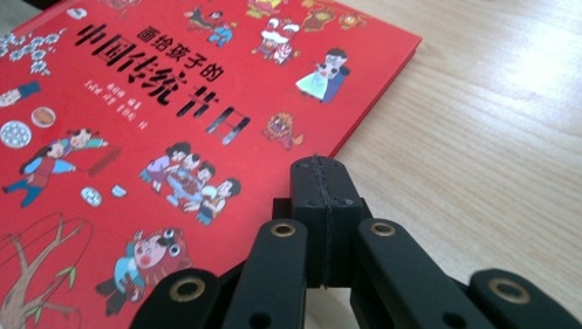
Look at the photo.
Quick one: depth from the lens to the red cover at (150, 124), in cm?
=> 12.2 cm, roughly.
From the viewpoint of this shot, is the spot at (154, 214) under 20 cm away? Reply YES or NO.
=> YES
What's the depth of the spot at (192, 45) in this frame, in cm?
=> Somewhere near 14.2 cm.
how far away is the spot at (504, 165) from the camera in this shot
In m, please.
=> I'd say 0.118 m.
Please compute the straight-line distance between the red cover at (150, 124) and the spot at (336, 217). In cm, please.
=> Straight line: 9.0 cm.
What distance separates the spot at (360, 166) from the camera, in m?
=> Approximately 0.121 m.
